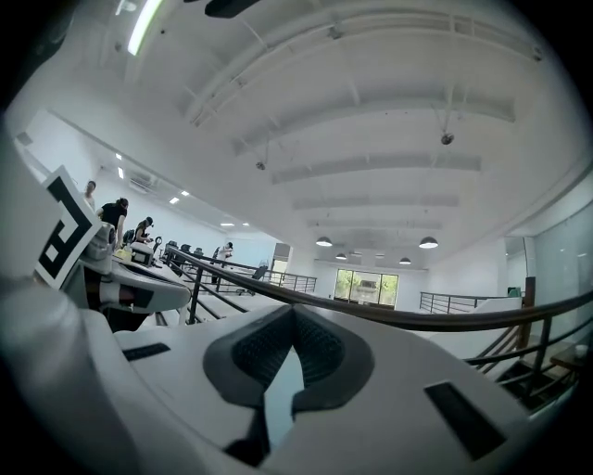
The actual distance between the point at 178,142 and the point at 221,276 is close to 3.16 m.
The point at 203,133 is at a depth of 2.43 m.
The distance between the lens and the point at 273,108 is 2.07 m.
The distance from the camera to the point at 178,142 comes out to 2.13 m.
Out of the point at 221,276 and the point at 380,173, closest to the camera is the point at 221,276.
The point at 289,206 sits 5.27 m from the camera.
